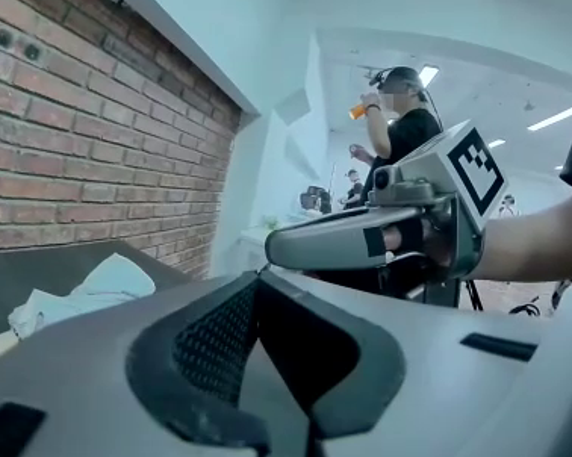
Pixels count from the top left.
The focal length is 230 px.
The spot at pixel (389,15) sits 100.3 cm from the camera.
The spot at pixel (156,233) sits 83.7 cm from the camera.
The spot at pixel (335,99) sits 364.8 cm from the camera.
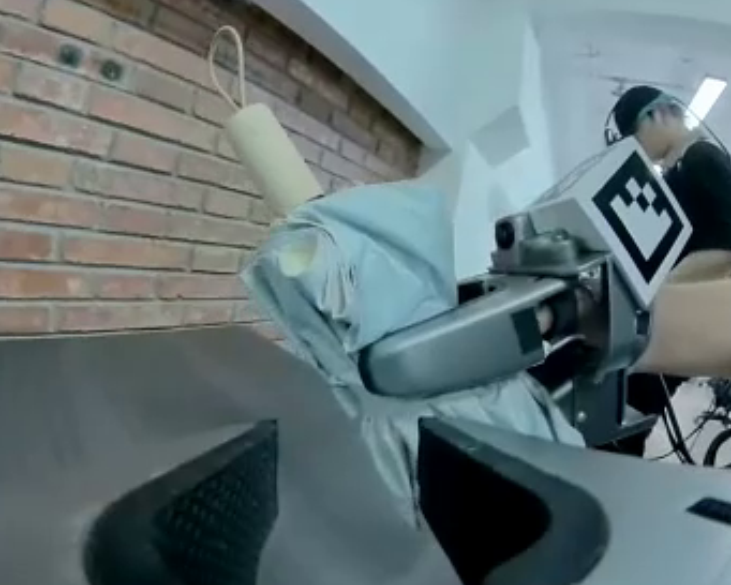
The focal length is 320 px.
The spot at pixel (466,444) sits 8.8 cm from the camera.
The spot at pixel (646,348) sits 12.9 cm from the camera.
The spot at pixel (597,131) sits 307.4 cm from the camera.
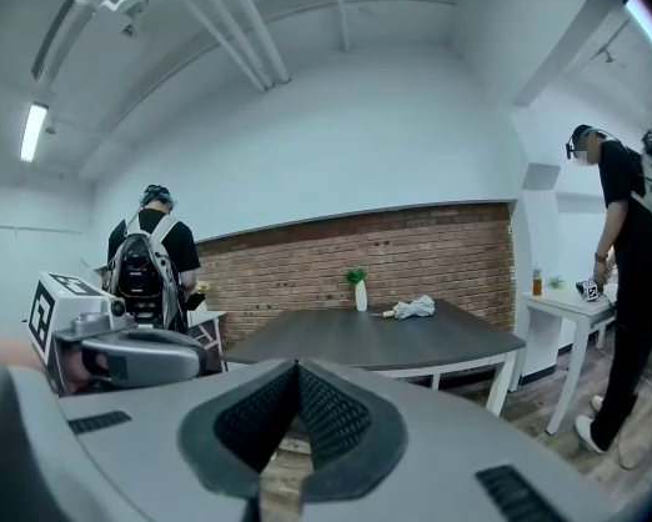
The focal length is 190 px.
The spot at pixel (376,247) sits 138.5 cm from the camera.
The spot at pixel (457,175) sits 117.8 cm from the camera.
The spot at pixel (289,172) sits 134.1 cm from the camera.
